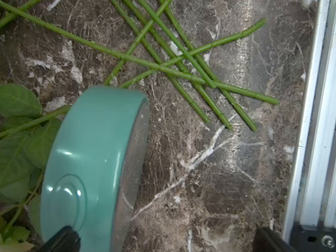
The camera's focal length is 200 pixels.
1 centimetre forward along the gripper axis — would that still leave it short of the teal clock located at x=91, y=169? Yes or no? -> yes
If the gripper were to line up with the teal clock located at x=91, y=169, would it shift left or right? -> Left for the teal clock located at x=91, y=169.
